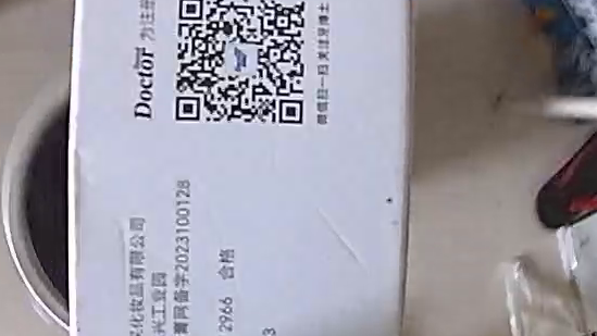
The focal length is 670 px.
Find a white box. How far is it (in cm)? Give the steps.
Location: (239, 254)
Opposite edges: (72, 281), (401, 292)
Size in the image = √((401 - 72)² + (292 - 281)²) = 329 px
Actual size ≈ 4.4 cm
Depth = focal length × actual size / size in the image = 670 × 4.4 / 329 = 9.0 cm
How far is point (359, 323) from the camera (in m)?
0.089
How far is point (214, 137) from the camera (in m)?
0.086
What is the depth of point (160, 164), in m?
0.086
